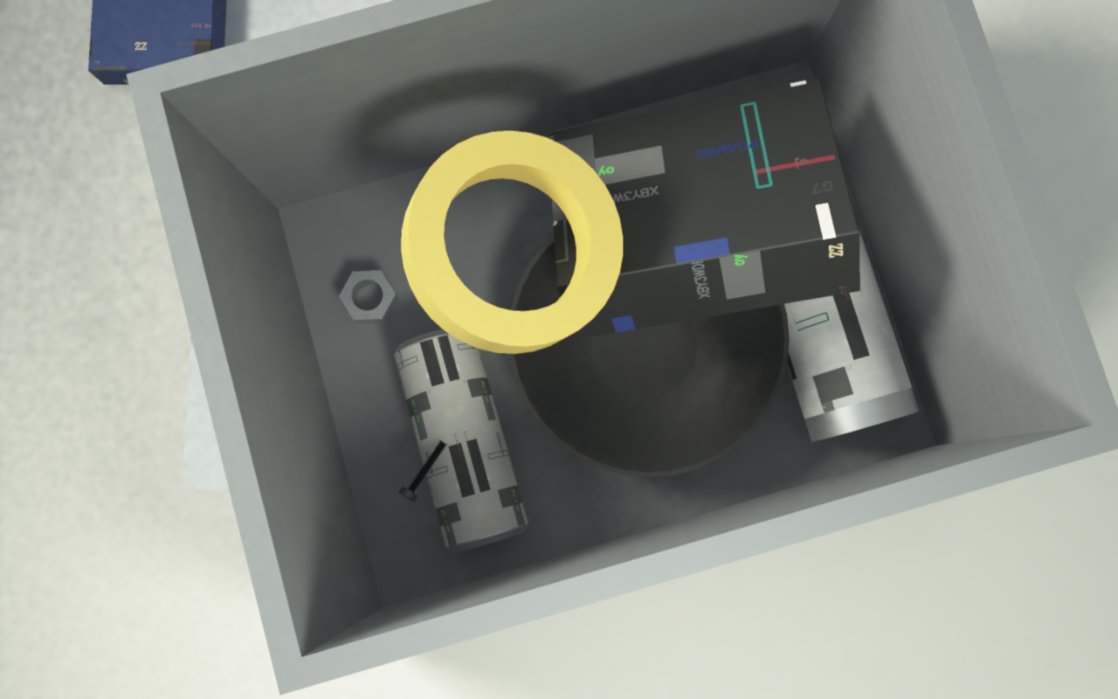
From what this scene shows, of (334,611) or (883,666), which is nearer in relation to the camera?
(334,611)

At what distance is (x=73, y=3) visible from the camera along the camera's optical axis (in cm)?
76.7

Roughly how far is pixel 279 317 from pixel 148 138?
15.1 cm

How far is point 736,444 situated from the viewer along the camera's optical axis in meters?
0.67

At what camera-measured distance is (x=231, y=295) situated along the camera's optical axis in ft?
1.81

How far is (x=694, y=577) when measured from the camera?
713mm

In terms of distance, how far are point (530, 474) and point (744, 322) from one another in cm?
16.9

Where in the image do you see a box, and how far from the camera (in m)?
(719, 208), 0.595 m

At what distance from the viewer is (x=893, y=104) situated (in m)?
0.63

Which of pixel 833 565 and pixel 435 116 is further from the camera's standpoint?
pixel 833 565

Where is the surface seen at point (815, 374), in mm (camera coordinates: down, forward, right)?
(15, 669, 155)

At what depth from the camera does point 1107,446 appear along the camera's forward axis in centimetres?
50.2

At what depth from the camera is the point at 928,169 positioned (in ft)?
1.99

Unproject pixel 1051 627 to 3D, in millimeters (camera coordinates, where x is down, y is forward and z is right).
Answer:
(178, 707, 315)

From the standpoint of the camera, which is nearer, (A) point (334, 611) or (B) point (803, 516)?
(B) point (803, 516)

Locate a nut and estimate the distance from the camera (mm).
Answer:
(357, 285), 723 mm

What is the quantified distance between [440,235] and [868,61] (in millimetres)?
284

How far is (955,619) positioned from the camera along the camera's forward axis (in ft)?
2.32

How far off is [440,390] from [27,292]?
0.30 metres
